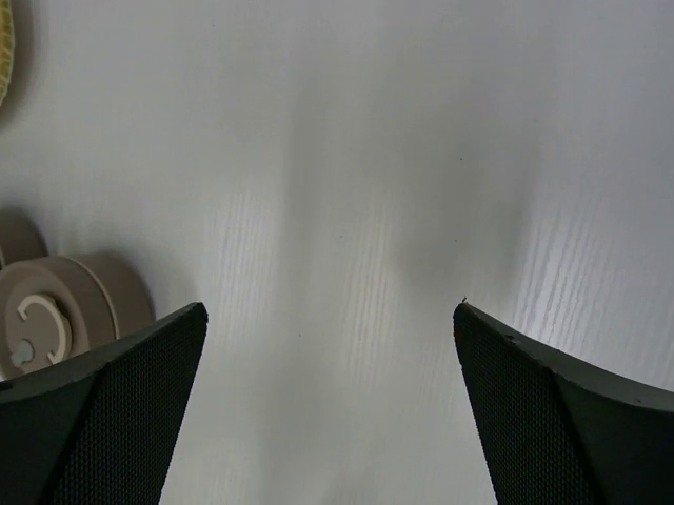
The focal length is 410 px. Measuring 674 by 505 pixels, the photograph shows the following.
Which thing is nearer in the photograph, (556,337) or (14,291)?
(556,337)

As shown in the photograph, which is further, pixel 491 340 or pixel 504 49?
pixel 504 49

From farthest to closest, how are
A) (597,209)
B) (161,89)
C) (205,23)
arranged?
(161,89) → (205,23) → (597,209)

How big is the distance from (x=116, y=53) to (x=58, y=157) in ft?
0.357

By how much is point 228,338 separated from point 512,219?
21.9cm

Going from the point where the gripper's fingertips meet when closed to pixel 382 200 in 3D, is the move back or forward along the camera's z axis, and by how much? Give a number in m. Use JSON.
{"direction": "forward", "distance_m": 0.115}

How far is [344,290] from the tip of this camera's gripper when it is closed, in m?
0.131

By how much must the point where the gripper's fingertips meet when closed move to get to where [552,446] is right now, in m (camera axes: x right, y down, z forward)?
(0.048, 0.019, -0.066)

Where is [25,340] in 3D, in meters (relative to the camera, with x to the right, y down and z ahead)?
(-0.238, 0.065, 0.311)

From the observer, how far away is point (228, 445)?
0.330 meters

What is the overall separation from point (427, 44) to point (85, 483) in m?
0.259

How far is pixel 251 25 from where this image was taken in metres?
0.283

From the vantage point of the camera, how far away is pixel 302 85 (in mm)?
275

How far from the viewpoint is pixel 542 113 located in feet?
0.745

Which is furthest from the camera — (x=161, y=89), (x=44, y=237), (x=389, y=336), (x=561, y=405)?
(x=44, y=237)

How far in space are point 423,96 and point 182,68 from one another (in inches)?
7.20

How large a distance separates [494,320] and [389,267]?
0.142m

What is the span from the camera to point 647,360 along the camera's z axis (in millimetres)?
222

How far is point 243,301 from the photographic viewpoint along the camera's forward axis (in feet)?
1.015

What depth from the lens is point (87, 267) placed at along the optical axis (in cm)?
31.4

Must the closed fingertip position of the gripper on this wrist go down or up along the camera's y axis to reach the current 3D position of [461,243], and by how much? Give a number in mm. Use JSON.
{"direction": "up", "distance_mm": 28}

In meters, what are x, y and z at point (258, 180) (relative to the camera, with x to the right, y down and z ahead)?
(-0.056, -0.054, 0.294)

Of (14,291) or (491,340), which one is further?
(14,291)

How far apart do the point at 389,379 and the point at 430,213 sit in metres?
0.113

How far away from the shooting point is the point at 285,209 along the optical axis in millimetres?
289

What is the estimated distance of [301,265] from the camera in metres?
0.289

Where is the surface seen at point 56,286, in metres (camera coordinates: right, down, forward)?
(-0.204, 0.022, 0.297)
